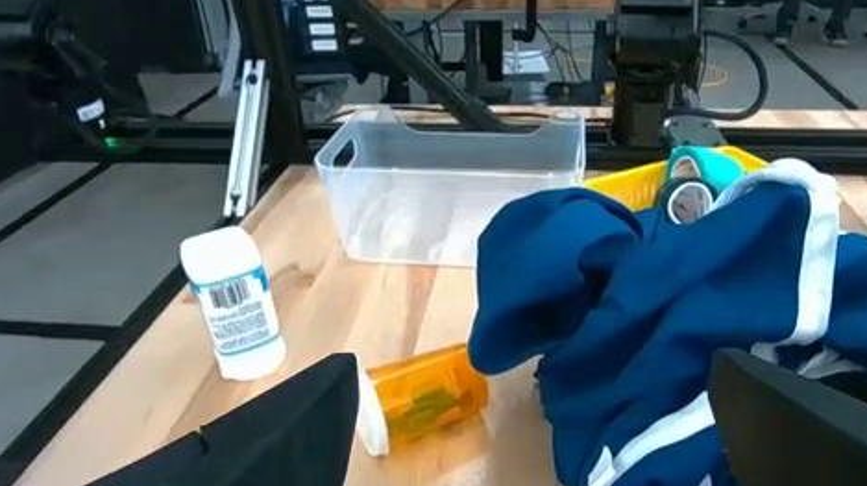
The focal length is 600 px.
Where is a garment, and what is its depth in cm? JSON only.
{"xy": [620, 294], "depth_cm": 21.8}
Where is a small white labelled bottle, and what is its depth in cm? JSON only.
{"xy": [219, 252], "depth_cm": 33.0}
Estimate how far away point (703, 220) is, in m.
0.218
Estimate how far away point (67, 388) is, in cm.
35.9
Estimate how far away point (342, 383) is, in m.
0.095
